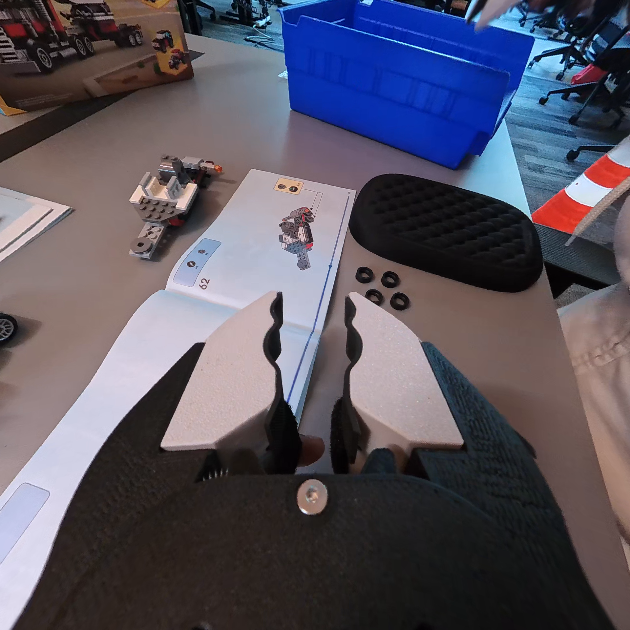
Input: Now find how far the open instruction booklet @ (259, 238) is from the blue bin @ (392, 81).
Options: 0.150 meters | 0.255 meters
Output: 0.255 meters
Input: ok so the wheel @ (7, 329) and pixel (188, 451), which one is further away from the camera in this shot
Options: pixel (188, 451) | the wheel @ (7, 329)
Output: the wheel @ (7, 329)
Input: does the open instruction booklet @ (259, 238) sit further than 0.1 meters away from the lens
Options: No | Yes
Output: Yes
Input: How much greater is the camera distance to the orange-white cone @ (586, 191) than to the lego box @ (85, 51)?
Options: 0.843 meters | 0.586 meters
Output: 0.586 meters
Input: dist the orange-white cone @ (586, 191) to the wheel @ (7, 329)?
Options: 1.441 meters | 0.314 meters | 0.672 meters
Output: 1.441 meters
Input: Pick the nearer of pixel (354, 455) and the blue bin @ (392, 81).
Options: the blue bin @ (392, 81) | pixel (354, 455)
Output: pixel (354, 455)
